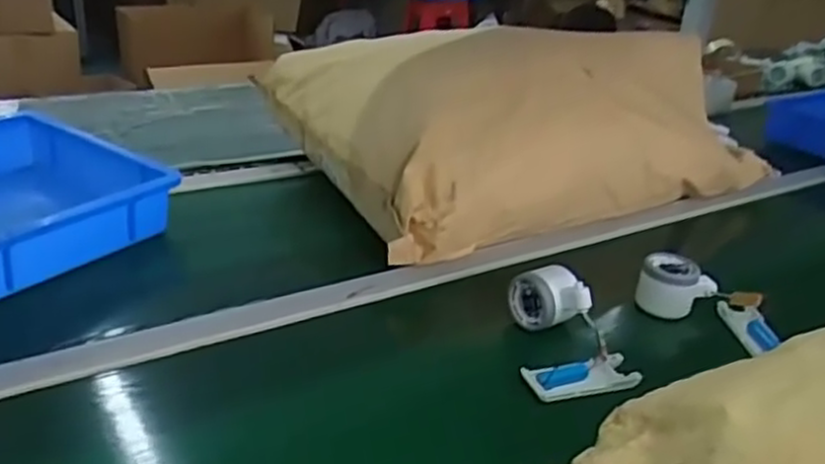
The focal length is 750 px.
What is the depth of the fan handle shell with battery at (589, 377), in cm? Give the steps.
Edges: (531, 389), (639, 372)
True span ≈ 9.8 cm
Span in pixels = √((639 - 531)² + (389 - 372)²) = 109 px
Depth = focal length · true span / span in pixels = 750 · 9.8 / 109 = 67.4 cm
